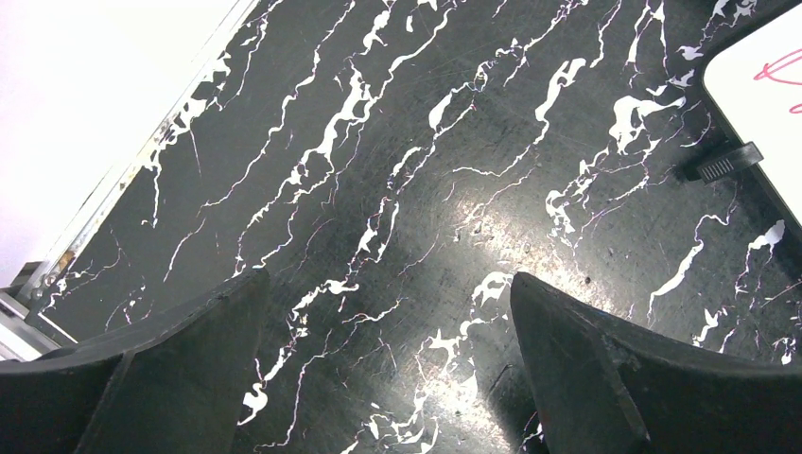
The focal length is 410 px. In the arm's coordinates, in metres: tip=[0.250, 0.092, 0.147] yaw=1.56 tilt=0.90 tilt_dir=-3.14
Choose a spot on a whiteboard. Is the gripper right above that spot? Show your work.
Whiteboard: pixel (753, 73)
Going straight down, the gripper lands at: (391, 261)
Offset right in the image ≈ 0.213 m
Offset up in the image ≈ 0.113 m
Image right, in the arm's axes = (cos(yaw), sin(yaw)) = (cos(1.56), sin(1.56)) = (0.011, 1.000)
Image up, in the arm's axes = (-sin(yaw), cos(yaw)) = (-1.000, 0.011)
Move = offset right × image right + offset up × image up = 0.213 × (0.011, 1.000) + 0.113 × (-1.000, 0.011) = (-0.111, 0.214) m
Target = tip + move = (0.250, 0.092) + (-0.111, 0.214) = (0.139, 0.306) m
Distance to move = √((-0.111)² + 0.214²) = 0.241 m
Lined up (within 0.02 m)? 0.241 ≥ 0.02, so no
